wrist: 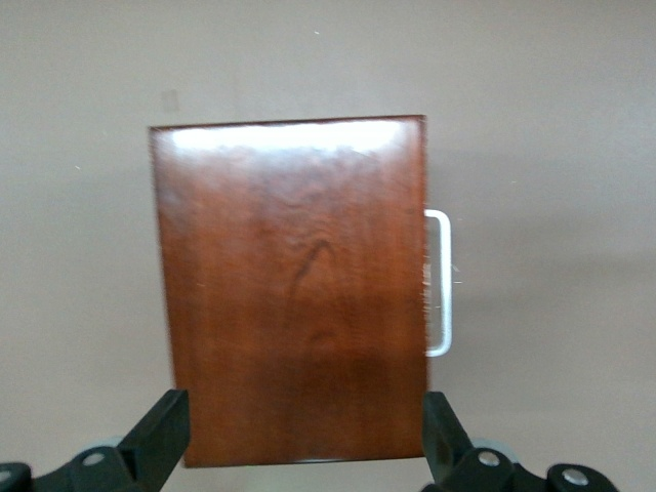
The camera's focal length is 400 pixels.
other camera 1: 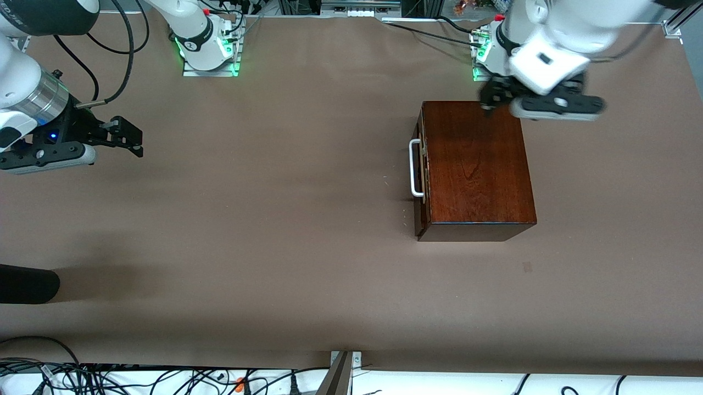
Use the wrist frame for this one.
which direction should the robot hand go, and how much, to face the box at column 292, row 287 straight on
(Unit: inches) left 1.1 in, up 0.3 in
